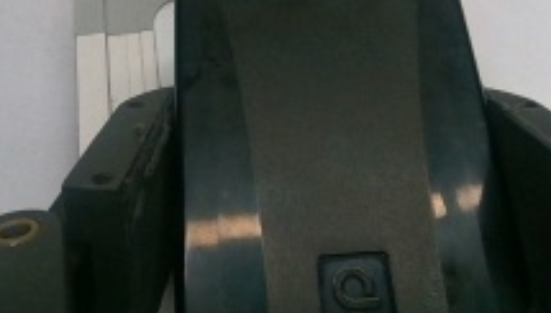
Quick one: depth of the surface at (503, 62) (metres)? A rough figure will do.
0.13 metres or so.
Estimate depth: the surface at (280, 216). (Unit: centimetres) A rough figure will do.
Roughly 8 centimetres from the viewpoint.
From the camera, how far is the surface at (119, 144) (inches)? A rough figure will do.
Close to 3 inches.
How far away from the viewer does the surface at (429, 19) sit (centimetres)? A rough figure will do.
Close to 10 centimetres.
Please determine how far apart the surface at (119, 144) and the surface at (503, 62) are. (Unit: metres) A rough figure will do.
I'd say 0.09 metres.
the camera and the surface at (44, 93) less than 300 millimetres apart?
yes
